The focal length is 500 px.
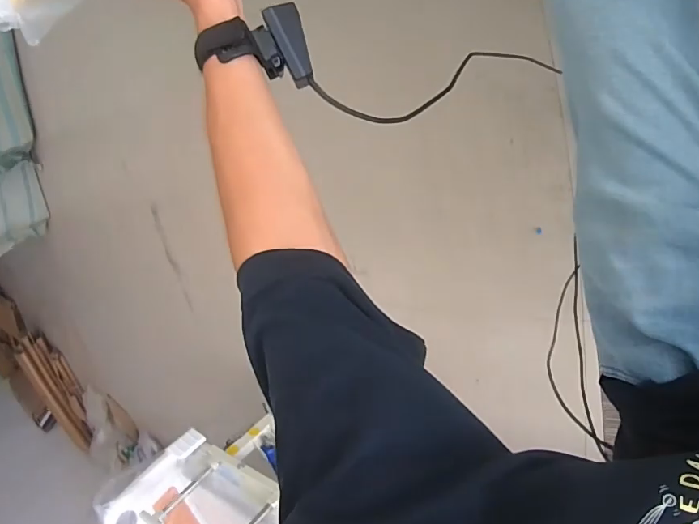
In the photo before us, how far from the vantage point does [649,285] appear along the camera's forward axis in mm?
338

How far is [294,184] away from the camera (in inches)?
12.67

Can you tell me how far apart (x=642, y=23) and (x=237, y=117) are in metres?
0.30

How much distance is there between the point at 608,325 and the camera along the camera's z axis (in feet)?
1.27

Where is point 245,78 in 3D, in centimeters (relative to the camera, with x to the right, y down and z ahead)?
(-7.7, -13.0, 33.7)

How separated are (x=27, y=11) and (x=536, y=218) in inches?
43.06

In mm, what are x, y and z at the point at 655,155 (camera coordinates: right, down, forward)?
(227, -74, 314)

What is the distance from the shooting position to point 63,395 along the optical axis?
4.39m

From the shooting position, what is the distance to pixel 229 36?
0.33 meters

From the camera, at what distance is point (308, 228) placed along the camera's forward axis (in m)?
0.31

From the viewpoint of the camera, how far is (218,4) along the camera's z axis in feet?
1.12

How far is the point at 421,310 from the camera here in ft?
3.98

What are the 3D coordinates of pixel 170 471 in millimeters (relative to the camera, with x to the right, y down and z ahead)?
(-580, 683, 1431)

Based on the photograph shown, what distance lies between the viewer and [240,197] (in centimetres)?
30.7
